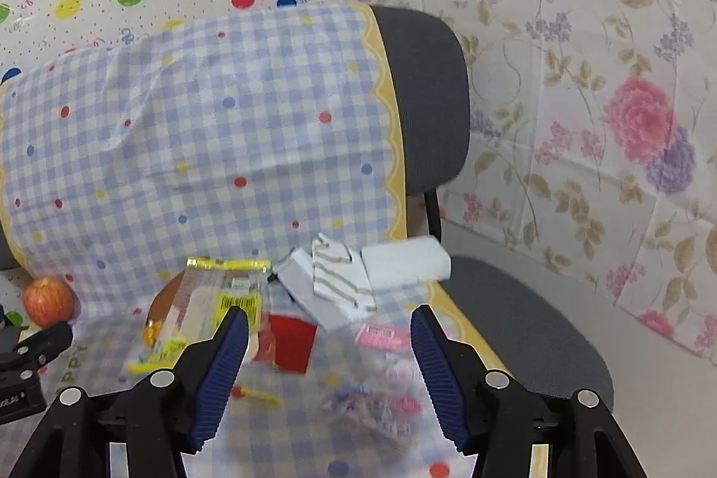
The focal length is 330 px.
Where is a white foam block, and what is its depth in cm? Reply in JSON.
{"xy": [412, 261], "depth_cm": 39.8}
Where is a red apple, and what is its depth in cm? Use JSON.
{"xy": [48, 300], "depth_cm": 32.6}
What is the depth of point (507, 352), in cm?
27.1
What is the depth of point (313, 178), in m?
0.41
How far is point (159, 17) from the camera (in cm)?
45.4
